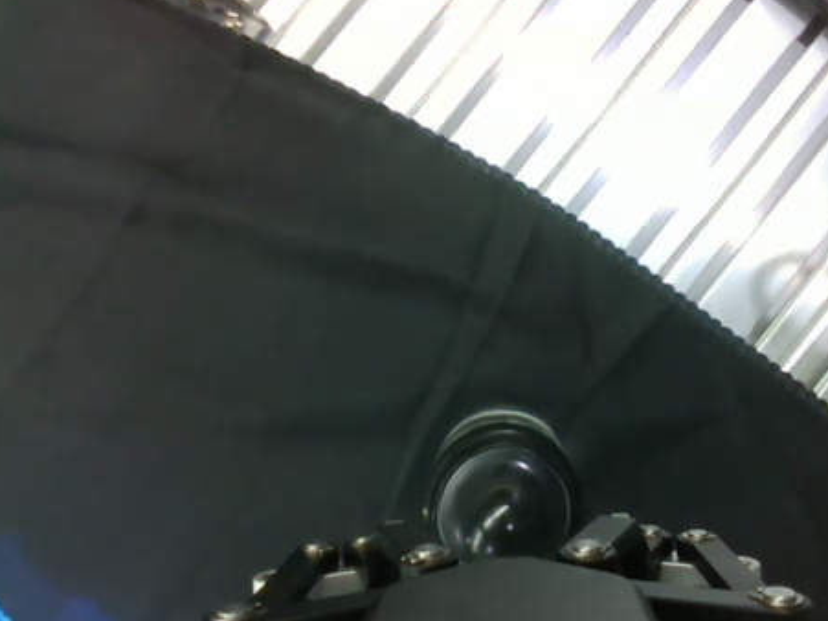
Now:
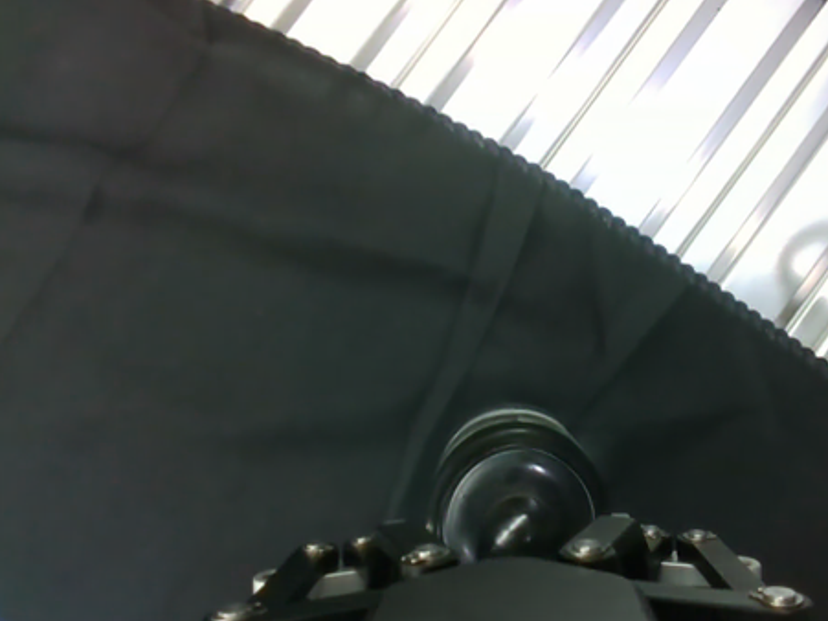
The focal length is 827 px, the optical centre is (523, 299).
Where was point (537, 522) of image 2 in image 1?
[518, 513]
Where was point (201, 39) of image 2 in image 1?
[237, 67]
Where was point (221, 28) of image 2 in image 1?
[256, 59]
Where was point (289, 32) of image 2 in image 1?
[317, 63]
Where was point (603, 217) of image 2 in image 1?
[593, 239]
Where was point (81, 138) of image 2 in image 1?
[128, 153]
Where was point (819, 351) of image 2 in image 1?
[785, 366]
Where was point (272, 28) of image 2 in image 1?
[303, 61]
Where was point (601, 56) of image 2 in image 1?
[598, 91]
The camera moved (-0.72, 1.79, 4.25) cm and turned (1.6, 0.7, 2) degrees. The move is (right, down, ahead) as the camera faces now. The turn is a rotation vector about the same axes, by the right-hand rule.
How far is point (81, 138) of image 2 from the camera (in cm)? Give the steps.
Same point in image 1: (128, 153)
Lens distortion: small
Corrected for the turn = (128, 153) rotated by (-1.6, -0.7, -2) degrees = (113, 190)
Disparity in y = 190 − 138 = 52 px
Pixels from centre = 190 − 299 = -109 px
Depth = (focal length × move down − pixels from centre × move ahead) ÷ disparity = (827 × 1.79 − (-109) × 4.25) ÷ 52 = (1480.33 − (-463.25)) ÷ 52 = 1943.58 ÷ 52 = 37.4 cm
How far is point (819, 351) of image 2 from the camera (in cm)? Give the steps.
Same point in image 1: (785, 366)
Lens distortion: small
Corrected for the turn = (785, 366) rotated by (-1.6, -0.7, -2) degrees = (777, 380)
Disparity in x = 777 − 819 = -42 px
Pixels from centre = 777 − 523 = 254 px
Depth = (focal length × move right − pixels from centre × move ahead) ÷ disparity = (827 × (-0.72) − 254 × 4.25) ÷ (-42) = (-595.44 − 1079.5) ÷ (-42) = -1674.94 ÷ (-42) = 39.9 cm
